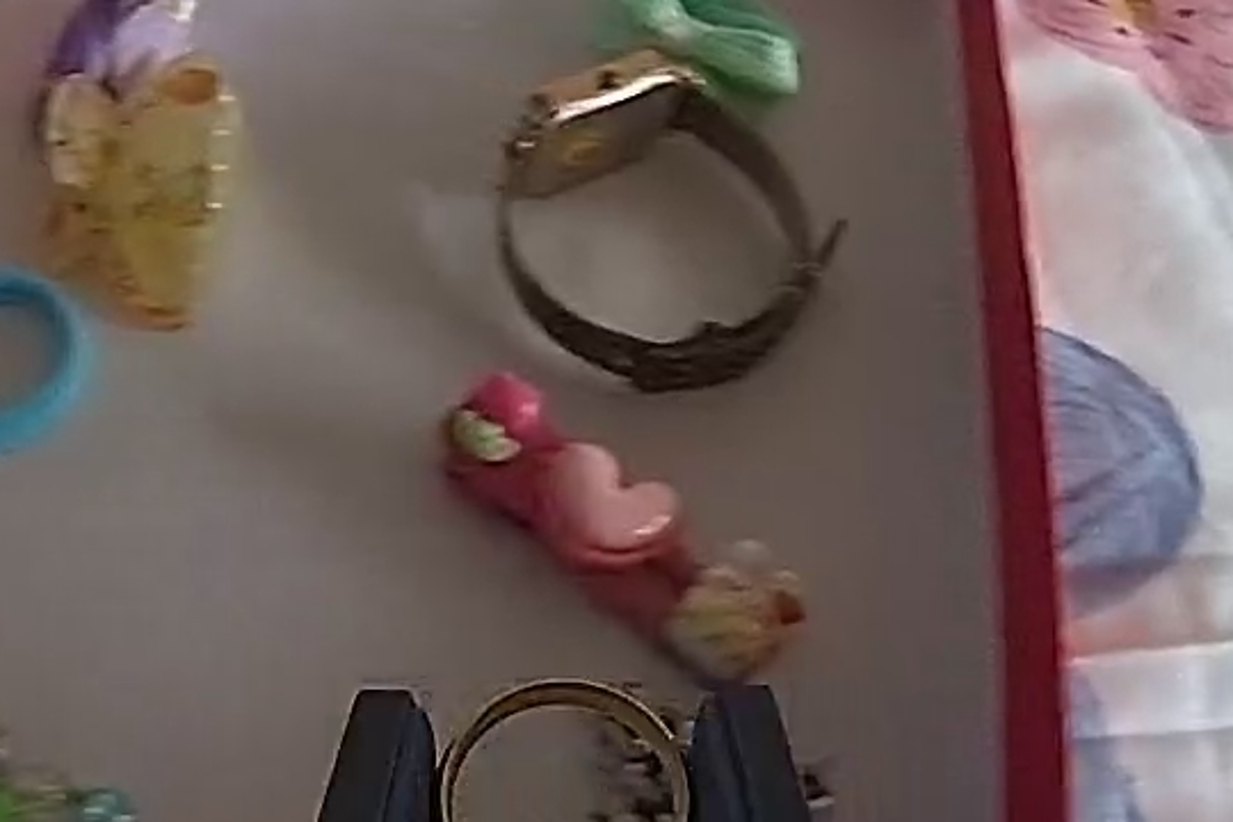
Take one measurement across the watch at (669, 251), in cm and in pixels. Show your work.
Actual size ≈ 6.0 cm
Edges: (523, 105), (770, 352)
Size in pixels = √((770 - 523)² + (352 - 105)²) = 349 px
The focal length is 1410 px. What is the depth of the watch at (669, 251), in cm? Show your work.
Distance from the camera = focal length · actual size / size in pixels = 1410 · 6.0 / 349 = 24.2 cm
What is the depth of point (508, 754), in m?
0.19
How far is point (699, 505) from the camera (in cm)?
22.0
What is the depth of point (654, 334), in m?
0.24
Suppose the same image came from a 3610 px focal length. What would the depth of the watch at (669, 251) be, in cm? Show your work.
Distance from the camera = focal length · actual size / size in pixels = 3610 · 6.0 / 349 = 62.1 cm
